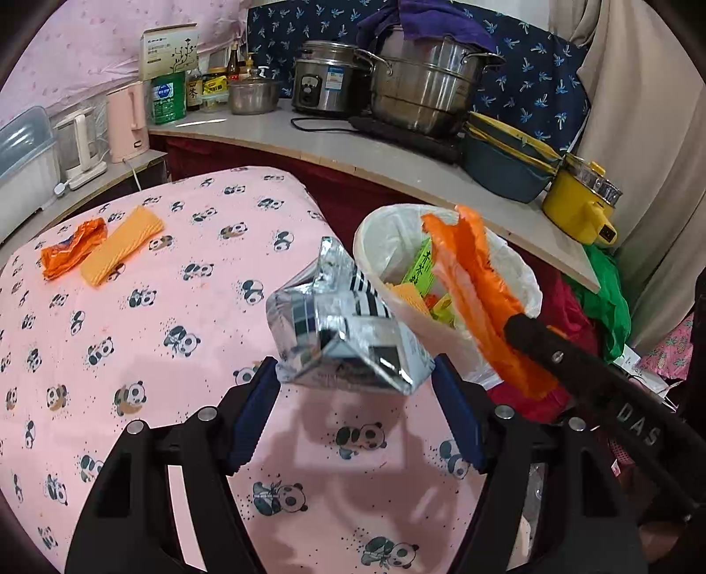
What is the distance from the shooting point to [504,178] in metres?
0.45

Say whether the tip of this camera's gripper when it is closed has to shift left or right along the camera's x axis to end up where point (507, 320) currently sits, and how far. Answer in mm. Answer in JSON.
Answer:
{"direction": "right", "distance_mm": 84}

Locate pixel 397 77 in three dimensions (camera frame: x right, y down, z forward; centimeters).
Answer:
(9.8, -47.2, 47.7)

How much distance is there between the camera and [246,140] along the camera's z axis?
0.49 meters

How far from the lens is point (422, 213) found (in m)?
0.40

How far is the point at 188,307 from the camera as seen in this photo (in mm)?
223

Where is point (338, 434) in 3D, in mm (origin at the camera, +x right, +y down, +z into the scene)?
(-11, 102, 168)

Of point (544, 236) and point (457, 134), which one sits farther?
point (457, 134)

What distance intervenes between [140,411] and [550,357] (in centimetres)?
27.1

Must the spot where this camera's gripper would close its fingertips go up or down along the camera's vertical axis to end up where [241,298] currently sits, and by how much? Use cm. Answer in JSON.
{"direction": "up", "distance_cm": 2.4}

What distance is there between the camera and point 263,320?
0.23m

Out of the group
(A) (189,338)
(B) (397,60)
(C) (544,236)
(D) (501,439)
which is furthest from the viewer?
(B) (397,60)

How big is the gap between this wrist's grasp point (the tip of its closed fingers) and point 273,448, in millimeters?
95

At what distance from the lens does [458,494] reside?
0.14 m

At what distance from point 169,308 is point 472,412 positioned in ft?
0.85

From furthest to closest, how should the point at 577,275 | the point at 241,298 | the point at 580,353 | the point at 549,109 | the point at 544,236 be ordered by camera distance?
the point at 549,109 > the point at 544,236 > the point at 577,275 > the point at 241,298 > the point at 580,353

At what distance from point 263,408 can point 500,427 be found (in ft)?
0.27

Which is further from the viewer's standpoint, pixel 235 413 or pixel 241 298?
pixel 241 298

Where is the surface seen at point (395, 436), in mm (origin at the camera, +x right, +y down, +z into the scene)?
(30, 107, 171)

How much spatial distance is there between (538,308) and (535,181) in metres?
0.33

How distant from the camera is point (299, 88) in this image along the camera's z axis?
653mm

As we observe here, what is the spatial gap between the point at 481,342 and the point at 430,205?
32.5 cm

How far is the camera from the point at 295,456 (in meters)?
0.15

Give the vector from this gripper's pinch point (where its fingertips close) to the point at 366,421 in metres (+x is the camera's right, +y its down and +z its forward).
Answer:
(0.009, 0.061, 0.047)

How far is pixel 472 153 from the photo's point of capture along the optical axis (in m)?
0.49

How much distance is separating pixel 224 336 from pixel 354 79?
807mm

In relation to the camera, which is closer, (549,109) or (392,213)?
(392,213)
